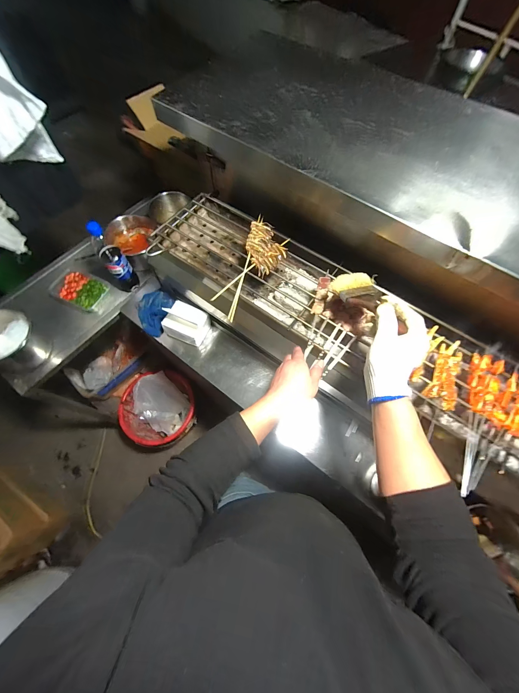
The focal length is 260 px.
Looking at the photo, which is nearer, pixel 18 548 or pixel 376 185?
pixel 376 185

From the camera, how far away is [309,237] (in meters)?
0.750

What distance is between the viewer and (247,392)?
28.13 inches

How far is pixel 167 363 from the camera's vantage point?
1.275 metres

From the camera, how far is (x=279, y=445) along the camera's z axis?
0.901m

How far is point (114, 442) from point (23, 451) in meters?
0.487

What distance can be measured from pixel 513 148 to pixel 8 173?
1.086m

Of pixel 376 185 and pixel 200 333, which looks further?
pixel 200 333

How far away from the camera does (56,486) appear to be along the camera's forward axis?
127.5 cm

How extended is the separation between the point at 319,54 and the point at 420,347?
741 mm

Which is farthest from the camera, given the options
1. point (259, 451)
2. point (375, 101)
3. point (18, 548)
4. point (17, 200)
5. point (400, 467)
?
point (18, 548)

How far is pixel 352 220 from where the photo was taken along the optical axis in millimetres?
669

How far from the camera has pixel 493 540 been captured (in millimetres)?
552

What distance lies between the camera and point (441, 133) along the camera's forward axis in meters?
0.522

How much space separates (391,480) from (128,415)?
1170 millimetres

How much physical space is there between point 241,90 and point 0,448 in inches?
76.30

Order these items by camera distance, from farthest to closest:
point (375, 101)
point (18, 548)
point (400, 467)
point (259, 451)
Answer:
point (18, 548), point (375, 101), point (259, 451), point (400, 467)

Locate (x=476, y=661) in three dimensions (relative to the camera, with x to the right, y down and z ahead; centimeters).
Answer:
(17.5, 25.5, 21.3)

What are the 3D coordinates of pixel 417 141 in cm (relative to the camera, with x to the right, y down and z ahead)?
(30.0, -38.7, 51.1)

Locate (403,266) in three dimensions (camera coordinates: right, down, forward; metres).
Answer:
(0.342, -0.190, 0.636)

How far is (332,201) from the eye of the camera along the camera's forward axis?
67.1cm

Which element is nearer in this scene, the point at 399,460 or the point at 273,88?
the point at 399,460

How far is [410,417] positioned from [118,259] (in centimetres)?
80.5
